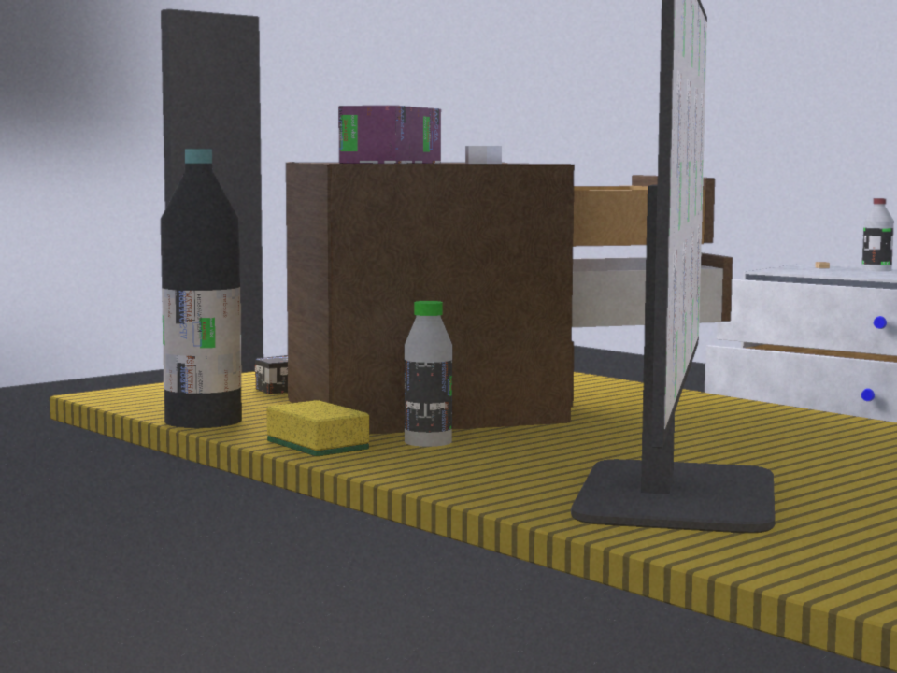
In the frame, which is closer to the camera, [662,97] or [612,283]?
[662,97]

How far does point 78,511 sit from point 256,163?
141.7 cm

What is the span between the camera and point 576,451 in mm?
1482

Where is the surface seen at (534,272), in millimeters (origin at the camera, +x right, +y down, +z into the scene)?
(97, -72, 1600)

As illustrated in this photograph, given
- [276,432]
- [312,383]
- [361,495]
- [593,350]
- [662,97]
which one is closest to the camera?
[662,97]

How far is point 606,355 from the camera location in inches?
283.10

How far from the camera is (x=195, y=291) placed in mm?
1576

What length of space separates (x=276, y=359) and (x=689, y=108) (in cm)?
81.8

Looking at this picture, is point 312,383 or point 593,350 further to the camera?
point 593,350

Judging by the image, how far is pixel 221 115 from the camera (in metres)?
4.74

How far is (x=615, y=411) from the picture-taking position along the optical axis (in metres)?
1.71

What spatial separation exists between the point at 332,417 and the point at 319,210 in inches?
9.76

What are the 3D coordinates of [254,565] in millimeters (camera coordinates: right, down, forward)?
(-479, 566, 3510)

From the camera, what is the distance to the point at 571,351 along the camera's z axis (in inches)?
63.99

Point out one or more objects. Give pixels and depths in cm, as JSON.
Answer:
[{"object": "box", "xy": [389, 135], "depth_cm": 157.8}]

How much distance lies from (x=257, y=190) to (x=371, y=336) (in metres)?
3.40

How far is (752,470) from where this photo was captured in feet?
4.42

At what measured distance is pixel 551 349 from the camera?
1618 millimetres
